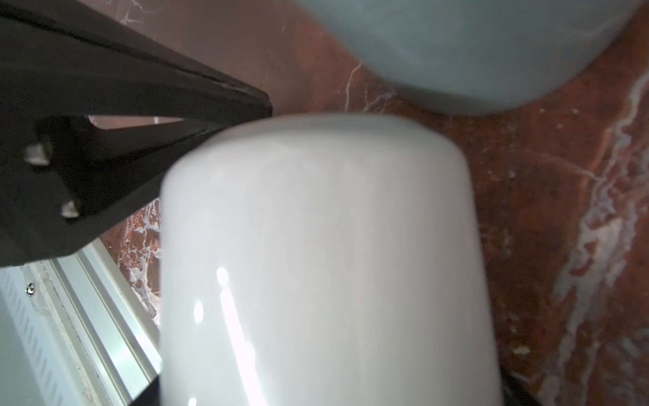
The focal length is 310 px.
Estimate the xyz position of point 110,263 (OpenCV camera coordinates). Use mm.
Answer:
(-143, 37, 212)

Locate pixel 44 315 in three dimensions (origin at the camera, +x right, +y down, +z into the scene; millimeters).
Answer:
(-222, 82, 256)

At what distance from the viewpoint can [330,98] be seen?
124 mm

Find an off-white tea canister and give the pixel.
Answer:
[321,280]

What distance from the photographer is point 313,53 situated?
0.13 m

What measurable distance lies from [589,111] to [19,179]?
0.487 ft

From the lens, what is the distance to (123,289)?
203mm

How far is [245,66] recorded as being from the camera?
0.483 ft

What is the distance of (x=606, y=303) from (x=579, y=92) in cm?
5.4

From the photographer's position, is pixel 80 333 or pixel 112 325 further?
pixel 80 333

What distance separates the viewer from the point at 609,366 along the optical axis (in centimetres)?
8.2

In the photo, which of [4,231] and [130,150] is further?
[130,150]

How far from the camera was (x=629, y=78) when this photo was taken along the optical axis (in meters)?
0.08

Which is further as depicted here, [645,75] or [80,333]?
[80,333]

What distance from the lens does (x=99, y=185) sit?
3.98 inches

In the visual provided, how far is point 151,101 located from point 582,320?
0.426 ft

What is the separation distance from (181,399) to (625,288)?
10.8cm

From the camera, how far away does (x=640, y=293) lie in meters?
0.08
